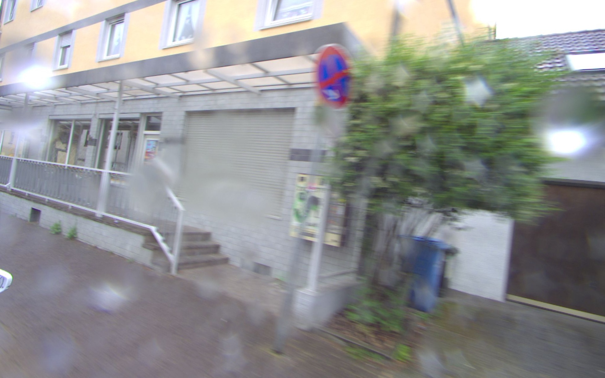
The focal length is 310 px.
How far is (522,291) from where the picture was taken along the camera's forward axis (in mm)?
5892

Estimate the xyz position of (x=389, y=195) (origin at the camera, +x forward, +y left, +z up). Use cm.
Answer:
(302, -84, 2)

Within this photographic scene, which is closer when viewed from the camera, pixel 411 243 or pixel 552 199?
pixel 411 243

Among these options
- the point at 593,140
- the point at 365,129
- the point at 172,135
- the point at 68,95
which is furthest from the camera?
the point at 68,95

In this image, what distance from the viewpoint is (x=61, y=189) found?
7.10 m

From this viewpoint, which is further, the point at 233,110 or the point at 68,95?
the point at 68,95

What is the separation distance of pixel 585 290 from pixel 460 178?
15.9ft

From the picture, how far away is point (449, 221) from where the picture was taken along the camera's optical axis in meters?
3.39

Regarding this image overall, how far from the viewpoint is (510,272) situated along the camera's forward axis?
6.00 metres

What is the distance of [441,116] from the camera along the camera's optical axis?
8.92 feet

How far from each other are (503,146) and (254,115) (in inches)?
185

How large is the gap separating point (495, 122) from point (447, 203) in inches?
29.3

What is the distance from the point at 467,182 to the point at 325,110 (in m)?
1.41

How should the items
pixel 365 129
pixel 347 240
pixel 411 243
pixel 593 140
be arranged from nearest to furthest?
pixel 365 129
pixel 411 243
pixel 347 240
pixel 593 140

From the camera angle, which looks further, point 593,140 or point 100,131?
point 100,131

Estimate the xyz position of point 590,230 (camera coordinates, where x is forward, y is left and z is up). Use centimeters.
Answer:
(552, -508, -56)

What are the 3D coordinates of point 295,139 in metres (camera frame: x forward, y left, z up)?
(5.65, 0.16, 1.01)

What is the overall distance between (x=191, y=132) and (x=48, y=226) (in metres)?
3.81

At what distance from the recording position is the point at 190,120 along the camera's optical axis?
730cm

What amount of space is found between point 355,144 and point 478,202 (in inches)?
47.6

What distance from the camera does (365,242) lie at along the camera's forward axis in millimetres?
4291

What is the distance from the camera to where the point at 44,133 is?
11367 mm

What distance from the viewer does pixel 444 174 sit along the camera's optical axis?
2.74m
